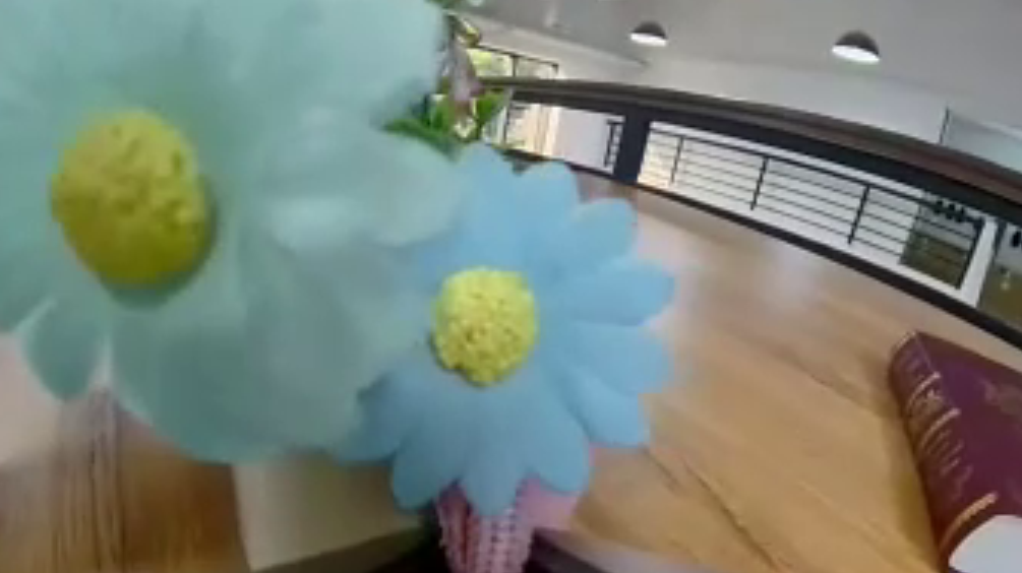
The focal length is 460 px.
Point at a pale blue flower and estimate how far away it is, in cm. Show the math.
Location: (568, 397)
Opposite edges: (473, 506), (575, 193)
Apparent size = √((575 - 473)² + (506 - 193)²) = 329 px
Physical size ≈ 6.8 cm
Depth = focal length × physical size / apparent size = 460 × 6.8 / 329 = 9.5 cm
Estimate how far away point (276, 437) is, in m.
0.067
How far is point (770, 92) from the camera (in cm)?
487.8
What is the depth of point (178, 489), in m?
0.158
